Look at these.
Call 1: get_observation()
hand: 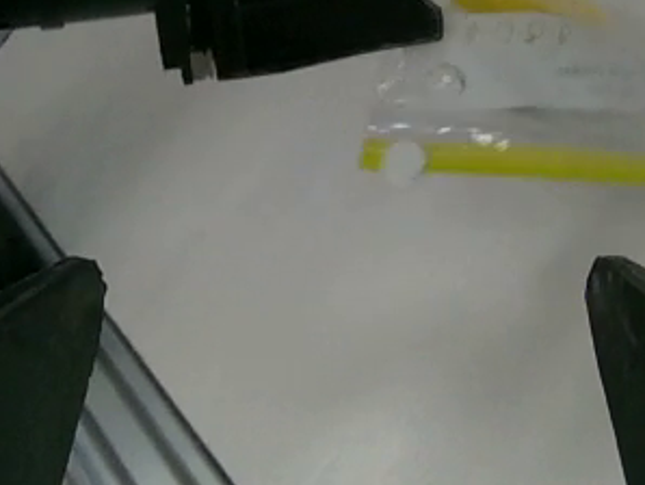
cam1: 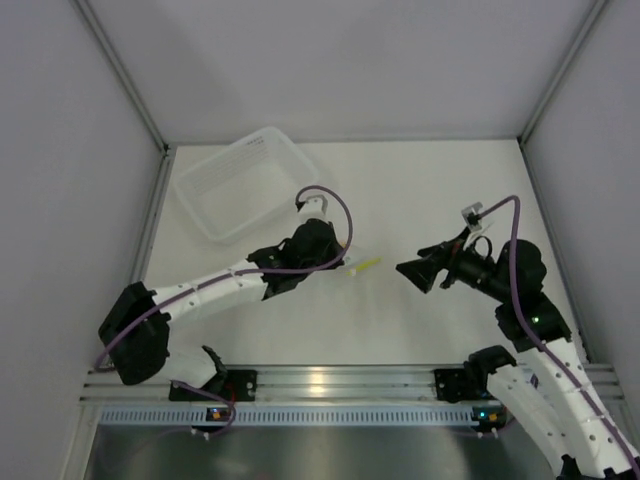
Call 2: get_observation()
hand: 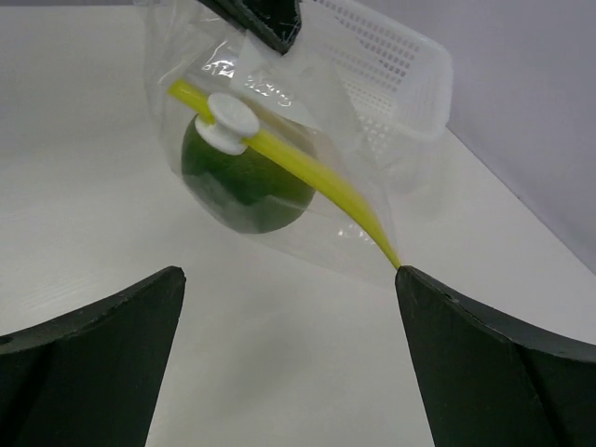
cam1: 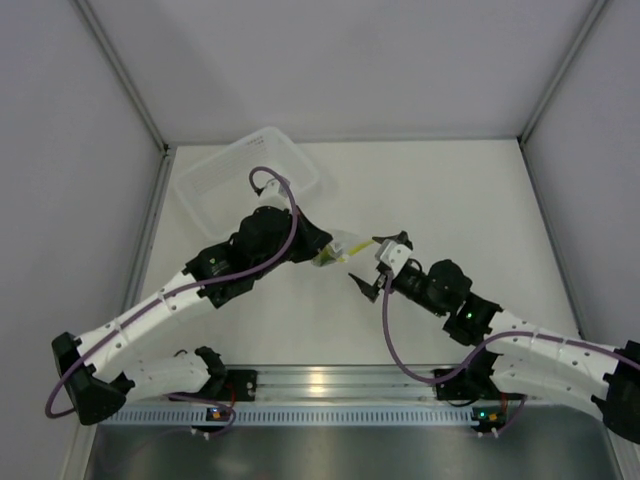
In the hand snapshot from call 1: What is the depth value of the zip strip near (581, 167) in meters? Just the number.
0.313
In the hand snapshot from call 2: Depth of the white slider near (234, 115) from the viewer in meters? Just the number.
0.106
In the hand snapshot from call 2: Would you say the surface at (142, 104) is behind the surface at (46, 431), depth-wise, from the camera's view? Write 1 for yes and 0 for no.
1
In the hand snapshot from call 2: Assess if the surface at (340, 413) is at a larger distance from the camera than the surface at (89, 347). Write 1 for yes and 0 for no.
1
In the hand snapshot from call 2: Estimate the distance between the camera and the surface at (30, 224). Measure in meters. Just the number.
0.327
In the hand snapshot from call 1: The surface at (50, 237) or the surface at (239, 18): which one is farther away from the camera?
surface at (50, 237)
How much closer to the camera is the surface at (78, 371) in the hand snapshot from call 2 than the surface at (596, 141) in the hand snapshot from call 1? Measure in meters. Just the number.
0.235
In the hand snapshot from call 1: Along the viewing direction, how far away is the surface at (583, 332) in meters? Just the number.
0.376
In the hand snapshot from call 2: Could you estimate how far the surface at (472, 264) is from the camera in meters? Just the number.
0.463
